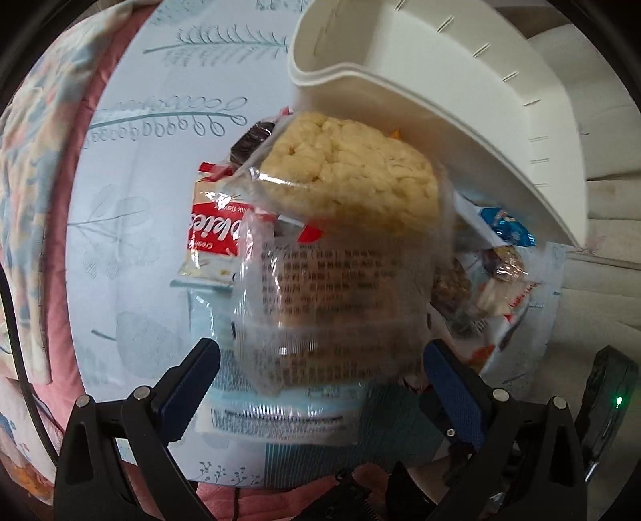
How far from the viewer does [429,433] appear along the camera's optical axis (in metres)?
0.242

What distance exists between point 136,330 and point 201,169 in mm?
142

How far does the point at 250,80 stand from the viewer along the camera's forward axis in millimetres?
155

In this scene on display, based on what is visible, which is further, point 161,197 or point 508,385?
point 508,385

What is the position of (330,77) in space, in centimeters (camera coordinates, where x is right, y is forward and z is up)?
(0.5, 9.2, 9.4)

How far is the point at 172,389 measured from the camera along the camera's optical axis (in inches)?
2.63

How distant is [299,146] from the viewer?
11.5 cm

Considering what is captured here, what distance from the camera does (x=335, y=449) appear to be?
217 millimetres

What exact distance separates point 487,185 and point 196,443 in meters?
0.349

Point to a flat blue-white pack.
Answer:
[277, 417]

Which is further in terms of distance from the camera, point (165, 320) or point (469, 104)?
point (469, 104)

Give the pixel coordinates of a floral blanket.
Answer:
[28, 160]

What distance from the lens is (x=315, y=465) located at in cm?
21.6

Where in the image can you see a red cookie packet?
(212, 237)

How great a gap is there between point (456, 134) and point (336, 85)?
2.76 inches

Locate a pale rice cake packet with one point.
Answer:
[353, 180]

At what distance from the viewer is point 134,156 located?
0.144 meters

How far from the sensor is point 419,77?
183mm

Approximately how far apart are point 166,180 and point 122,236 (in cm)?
5.9

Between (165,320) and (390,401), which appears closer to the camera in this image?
(165,320)

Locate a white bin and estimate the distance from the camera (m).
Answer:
[461, 104], 0.196 m

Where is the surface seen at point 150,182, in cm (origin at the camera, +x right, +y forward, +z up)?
(-13.2, 15.1, 7.0)
